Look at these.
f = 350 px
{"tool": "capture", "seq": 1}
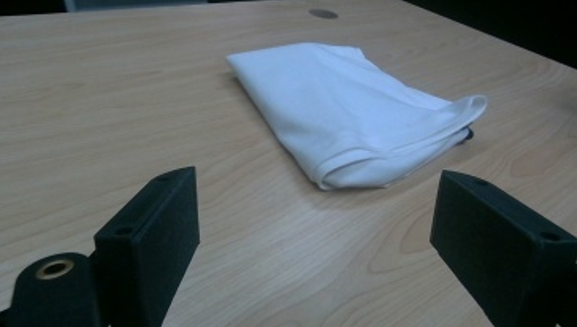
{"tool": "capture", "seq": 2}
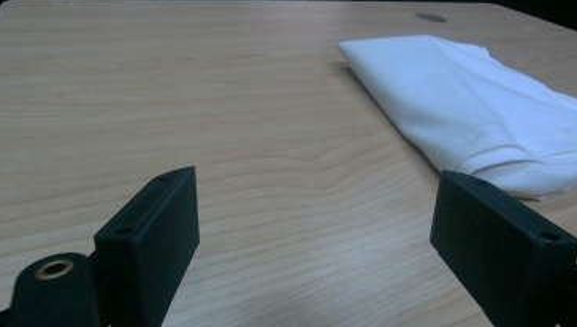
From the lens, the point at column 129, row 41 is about 0.32 metres away.
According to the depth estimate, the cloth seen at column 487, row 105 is 0.24 metres from the camera.
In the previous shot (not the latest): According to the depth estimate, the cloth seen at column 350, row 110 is 0.29 metres from the camera.
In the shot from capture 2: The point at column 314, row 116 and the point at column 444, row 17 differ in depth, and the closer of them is the point at column 314, row 116.
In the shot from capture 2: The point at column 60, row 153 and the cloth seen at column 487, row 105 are 0.27 metres apart.
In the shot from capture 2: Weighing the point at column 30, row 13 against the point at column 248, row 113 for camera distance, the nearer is the point at column 248, row 113.
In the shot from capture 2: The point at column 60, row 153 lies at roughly 0.19 metres from the camera.
